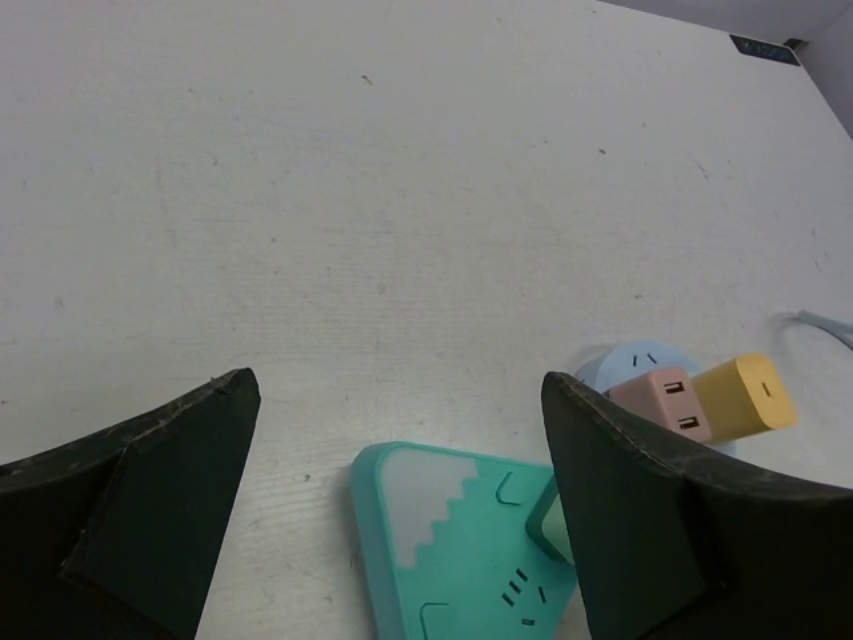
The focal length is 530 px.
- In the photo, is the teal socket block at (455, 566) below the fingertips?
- yes
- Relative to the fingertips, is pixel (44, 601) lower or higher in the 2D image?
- lower
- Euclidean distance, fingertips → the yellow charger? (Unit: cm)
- approx. 22.5 centimetres
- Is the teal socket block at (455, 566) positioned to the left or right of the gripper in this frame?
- right
